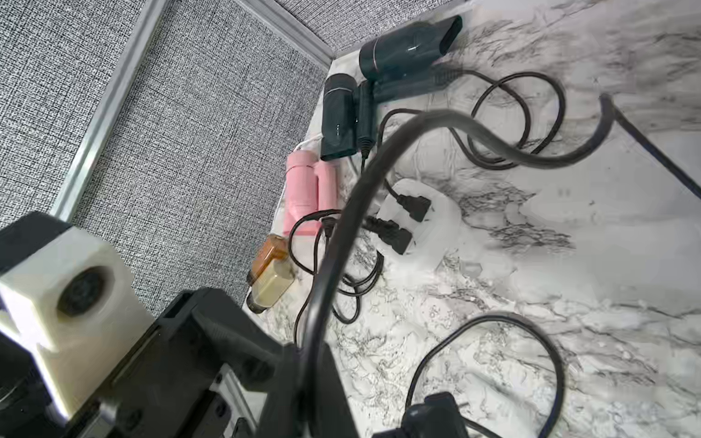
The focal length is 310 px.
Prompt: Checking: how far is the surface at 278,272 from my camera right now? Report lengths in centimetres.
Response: 57.5 cm

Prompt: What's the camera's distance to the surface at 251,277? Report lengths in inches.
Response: 24.9 in

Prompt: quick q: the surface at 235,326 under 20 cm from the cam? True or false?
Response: true

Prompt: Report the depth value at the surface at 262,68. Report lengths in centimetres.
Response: 73.0 cm

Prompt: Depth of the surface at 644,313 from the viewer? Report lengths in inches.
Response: 10.3 in

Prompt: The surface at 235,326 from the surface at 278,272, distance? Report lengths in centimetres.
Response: 42.6 cm

